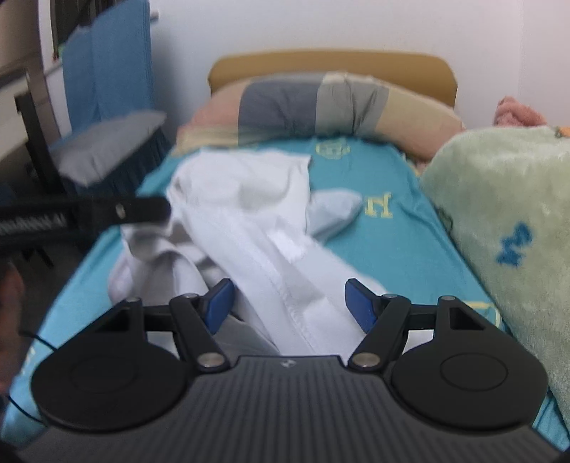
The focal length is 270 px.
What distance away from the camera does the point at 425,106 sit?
0.485 meters

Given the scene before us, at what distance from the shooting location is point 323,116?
1.663 ft

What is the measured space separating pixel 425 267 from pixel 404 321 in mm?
229

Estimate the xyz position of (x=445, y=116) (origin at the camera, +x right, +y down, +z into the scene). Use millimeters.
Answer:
(348, -237, 485)

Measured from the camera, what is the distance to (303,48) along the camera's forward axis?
0.791 meters

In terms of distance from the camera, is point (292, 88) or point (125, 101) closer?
point (292, 88)

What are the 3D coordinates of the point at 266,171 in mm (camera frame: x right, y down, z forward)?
(-29, -64, 331)

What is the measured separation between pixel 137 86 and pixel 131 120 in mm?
143

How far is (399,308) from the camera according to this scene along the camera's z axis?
0.084m

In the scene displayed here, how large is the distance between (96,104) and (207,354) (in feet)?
4.456

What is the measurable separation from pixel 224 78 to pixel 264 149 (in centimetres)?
42.8

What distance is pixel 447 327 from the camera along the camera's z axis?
0.213ft

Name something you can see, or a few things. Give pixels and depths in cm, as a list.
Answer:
- blue-covered chair (107,118): 85.4 cm

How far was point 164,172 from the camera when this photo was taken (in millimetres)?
479

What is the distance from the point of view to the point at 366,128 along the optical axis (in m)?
0.505

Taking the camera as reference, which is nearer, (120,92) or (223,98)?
(223,98)

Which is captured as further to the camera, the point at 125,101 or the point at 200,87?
the point at 200,87

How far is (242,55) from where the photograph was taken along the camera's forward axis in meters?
0.779
